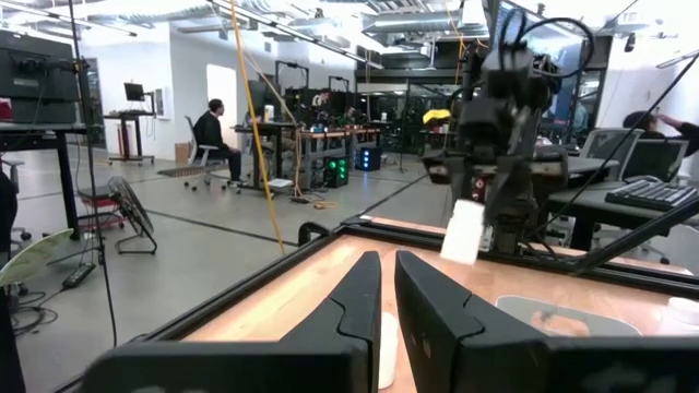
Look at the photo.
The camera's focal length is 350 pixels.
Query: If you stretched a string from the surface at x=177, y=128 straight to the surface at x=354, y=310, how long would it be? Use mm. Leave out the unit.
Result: 6195
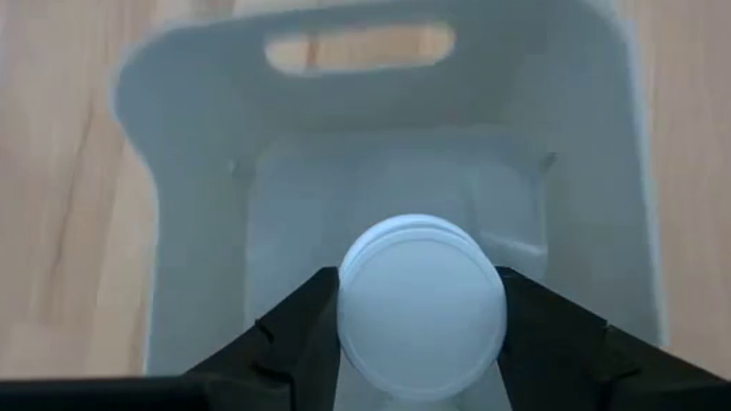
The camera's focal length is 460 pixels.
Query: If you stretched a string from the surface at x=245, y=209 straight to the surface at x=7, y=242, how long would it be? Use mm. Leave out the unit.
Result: 131
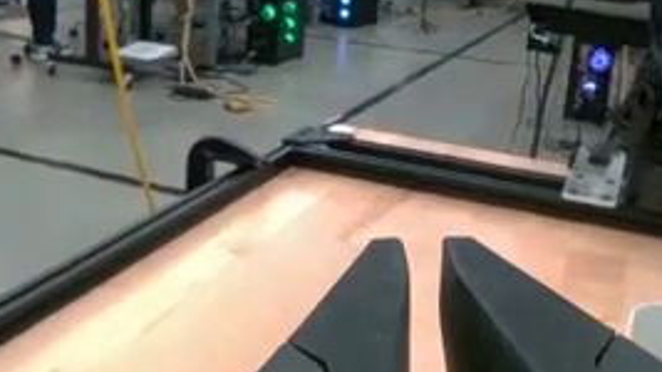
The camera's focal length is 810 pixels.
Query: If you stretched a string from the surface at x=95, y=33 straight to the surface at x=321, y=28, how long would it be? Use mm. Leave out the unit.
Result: 1489
